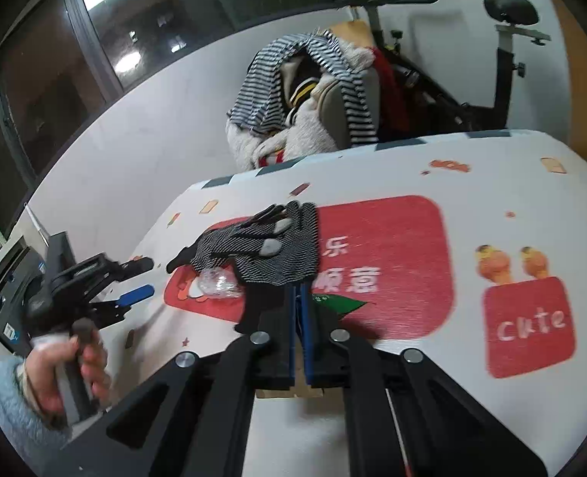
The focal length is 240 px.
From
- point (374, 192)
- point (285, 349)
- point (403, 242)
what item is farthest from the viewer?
point (374, 192)

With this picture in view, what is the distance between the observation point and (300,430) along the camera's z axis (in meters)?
0.13

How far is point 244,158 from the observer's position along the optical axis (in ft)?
2.82

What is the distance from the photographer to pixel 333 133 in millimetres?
557

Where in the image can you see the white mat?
(487, 218)

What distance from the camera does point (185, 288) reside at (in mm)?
309

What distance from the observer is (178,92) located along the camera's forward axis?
0.81 meters

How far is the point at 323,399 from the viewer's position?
0.14 m

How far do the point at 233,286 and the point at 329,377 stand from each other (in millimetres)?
200

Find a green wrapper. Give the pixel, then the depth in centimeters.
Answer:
(341, 304), 19.9 centimeters

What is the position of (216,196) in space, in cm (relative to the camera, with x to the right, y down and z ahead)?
(-17.6, -9.6, 51.6)

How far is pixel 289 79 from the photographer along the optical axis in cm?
61.8

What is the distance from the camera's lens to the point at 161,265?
1.277 feet

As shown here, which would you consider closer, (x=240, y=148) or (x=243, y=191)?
(x=243, y=191)

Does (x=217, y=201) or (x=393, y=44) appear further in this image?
(x=393, y=44)

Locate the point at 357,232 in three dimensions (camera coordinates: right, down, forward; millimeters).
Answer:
(71, -6, 256)

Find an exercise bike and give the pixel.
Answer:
[502,65]

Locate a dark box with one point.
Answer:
[13, 271]

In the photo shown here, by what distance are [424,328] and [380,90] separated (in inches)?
29.78

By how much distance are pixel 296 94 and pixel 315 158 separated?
311 mm

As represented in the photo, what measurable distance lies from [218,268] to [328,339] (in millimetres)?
214
